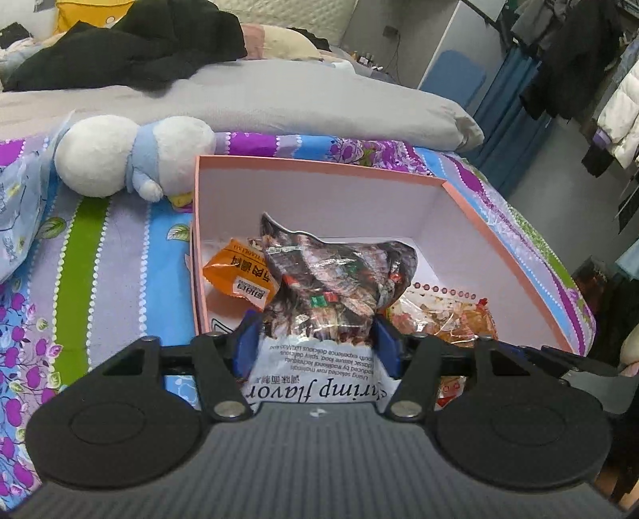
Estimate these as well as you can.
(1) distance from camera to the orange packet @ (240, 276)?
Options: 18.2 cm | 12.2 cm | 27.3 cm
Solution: 27.3 cm
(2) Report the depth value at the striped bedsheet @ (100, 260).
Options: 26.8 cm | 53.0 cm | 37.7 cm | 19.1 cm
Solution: 26.8 cm
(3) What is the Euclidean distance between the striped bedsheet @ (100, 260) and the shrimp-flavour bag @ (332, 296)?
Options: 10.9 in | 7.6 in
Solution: 10.9 in
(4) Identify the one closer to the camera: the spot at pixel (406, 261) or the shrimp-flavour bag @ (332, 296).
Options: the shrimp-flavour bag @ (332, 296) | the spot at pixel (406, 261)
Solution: the shrimp-flavour bag @ (332, 296)
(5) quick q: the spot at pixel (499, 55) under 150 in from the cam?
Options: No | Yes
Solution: Yes
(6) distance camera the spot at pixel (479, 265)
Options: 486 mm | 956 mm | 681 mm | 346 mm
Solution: 346 mm
